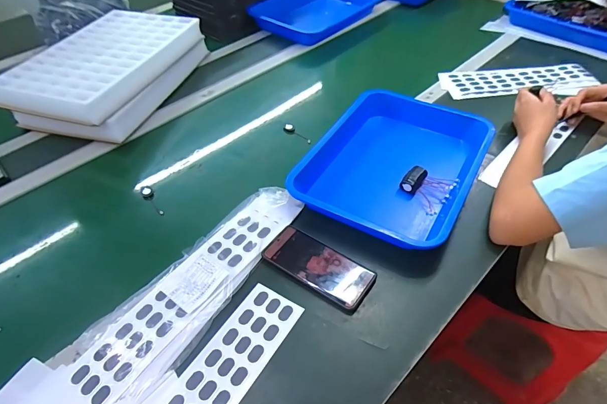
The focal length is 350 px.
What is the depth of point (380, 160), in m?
0.618
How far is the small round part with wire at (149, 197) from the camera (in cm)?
63.8
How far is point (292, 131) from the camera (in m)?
0.747
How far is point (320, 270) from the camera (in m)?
0.526
